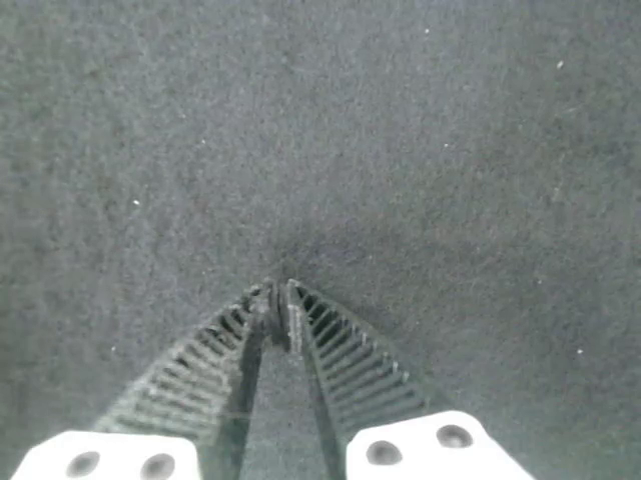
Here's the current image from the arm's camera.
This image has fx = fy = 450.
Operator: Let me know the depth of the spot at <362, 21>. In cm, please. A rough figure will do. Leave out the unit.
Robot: 12
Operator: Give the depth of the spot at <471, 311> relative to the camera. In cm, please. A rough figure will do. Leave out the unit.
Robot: 13
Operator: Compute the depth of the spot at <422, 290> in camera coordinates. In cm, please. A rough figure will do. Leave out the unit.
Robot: 13
